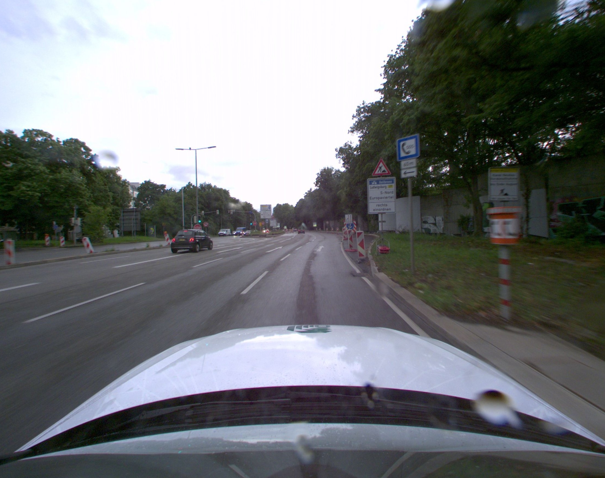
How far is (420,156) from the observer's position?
20.3 ft

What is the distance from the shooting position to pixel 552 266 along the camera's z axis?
275 inches

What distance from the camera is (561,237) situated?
10048 millimetres

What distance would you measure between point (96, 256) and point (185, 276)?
10.4 meters

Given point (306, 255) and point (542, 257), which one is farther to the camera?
point (306, 255)

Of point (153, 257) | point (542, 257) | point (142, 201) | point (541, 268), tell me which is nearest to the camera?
point (541, 268)

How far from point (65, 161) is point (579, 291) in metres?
58.3

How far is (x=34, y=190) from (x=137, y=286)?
41873 millimetres

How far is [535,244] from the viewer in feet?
32.6

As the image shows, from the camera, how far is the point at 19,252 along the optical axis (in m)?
11.6

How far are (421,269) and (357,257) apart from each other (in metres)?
3.90

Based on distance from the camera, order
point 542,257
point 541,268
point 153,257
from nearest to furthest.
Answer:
1. point 541,268
2. point 542,257
3. point 153,257

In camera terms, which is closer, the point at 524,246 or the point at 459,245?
the point at 524,246

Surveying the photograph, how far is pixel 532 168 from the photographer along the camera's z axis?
557 inches

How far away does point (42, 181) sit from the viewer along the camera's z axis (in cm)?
3591

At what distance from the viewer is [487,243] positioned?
460 inches

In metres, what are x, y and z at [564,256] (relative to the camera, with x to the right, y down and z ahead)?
(7.75, 0.50, 7.83)

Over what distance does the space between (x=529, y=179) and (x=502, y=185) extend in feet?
12.5

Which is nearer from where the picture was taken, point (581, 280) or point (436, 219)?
point (581, 280)

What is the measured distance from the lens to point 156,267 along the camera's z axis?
34.4 ft

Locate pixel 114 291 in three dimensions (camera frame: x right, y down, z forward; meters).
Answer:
(-4.52, 1.24, 6.52)

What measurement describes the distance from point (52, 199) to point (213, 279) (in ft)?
142

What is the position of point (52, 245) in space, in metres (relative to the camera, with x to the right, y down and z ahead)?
(-30.07, 0.74, 32.38)
